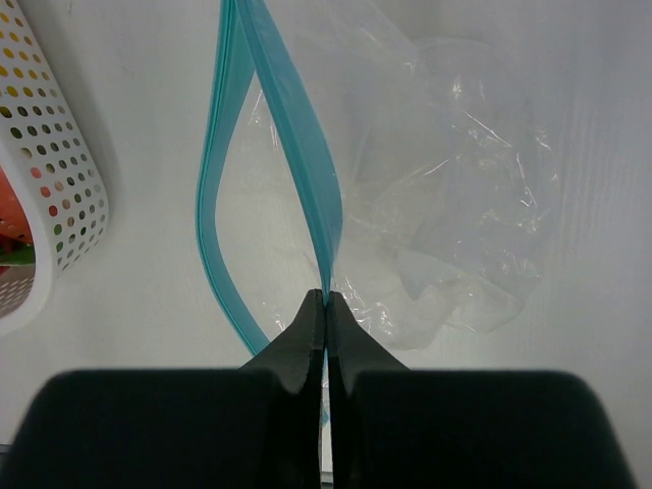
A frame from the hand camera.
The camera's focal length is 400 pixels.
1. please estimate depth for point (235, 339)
Estimated at 0.328m.
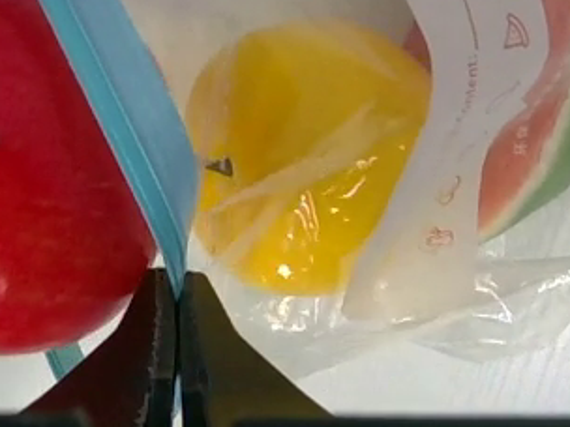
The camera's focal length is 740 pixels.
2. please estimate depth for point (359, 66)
Estimated at 0.194m.
